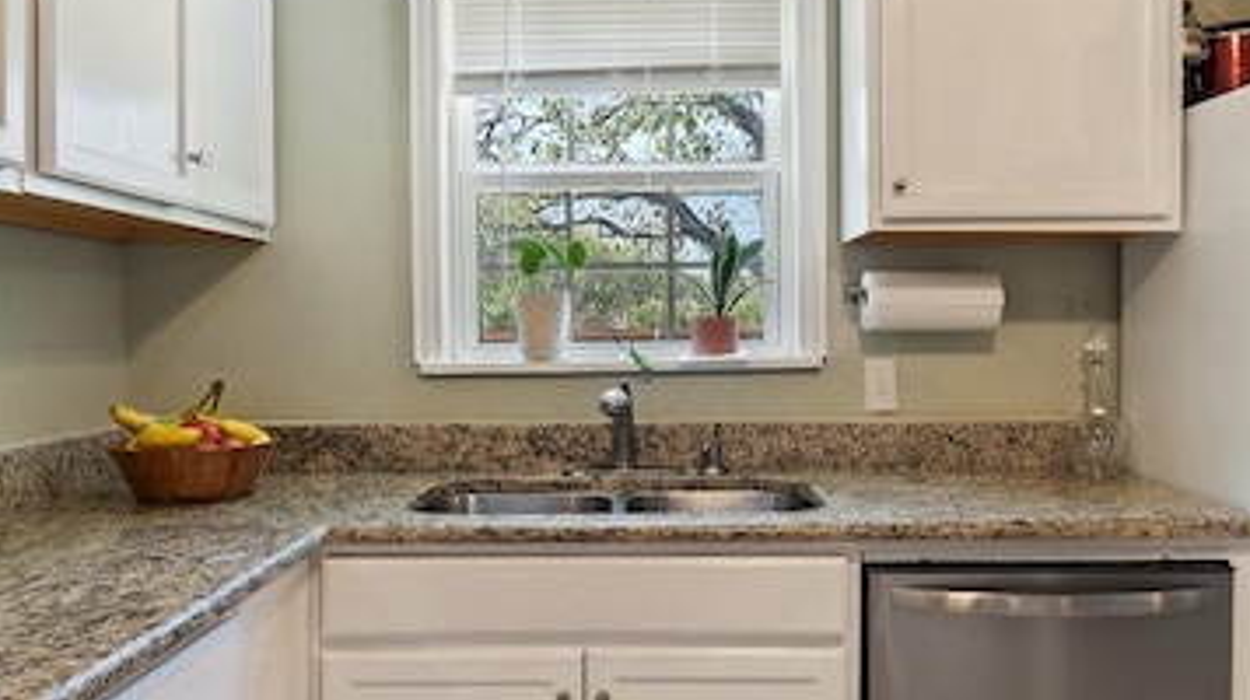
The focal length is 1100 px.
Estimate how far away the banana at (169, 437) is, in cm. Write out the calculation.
Endpoints: (131, 437), (202, 434)
Real size ≈ 12.7 cm
Size in pixels = √((202 − 131)² + (437 − 434)²) = 71 px
Depth = focal length × real size ÷ size in pixels = 1100 × 12.7 ÷ 71 = 196.8 cm
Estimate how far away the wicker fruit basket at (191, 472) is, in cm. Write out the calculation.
Endpoints: (109, 457), (270, 457)
Real size ≈ 29.0 cm
Size in pixels = 270 − 109 = 161 px
Depth = focal length × real size ÷ size in pixels = 1100 × 29.0 ÷ 161 = 198.1 cm
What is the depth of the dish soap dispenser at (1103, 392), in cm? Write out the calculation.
Endpoints: (1107, 325), (1099, 479)
Real size ≈ 32.6 cm
Size in pixels = √((1107 − 1099)² + (479 − 325)²) = 154 px
Depth = focal length × real size ÷ size in pixels = 1100 × 32.6 ÷ 154 = 232.9 cm
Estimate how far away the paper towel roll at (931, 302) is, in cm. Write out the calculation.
Endpoints: (858, 302), (1005, 302)
Real size ≈ 31.5 cm
Size in pixels = 1005 − 858 = 147 px
Depth = focal length × real size ÷ size in pixels = 1100 × 31.5 ÷ 147 = 235.7 cm
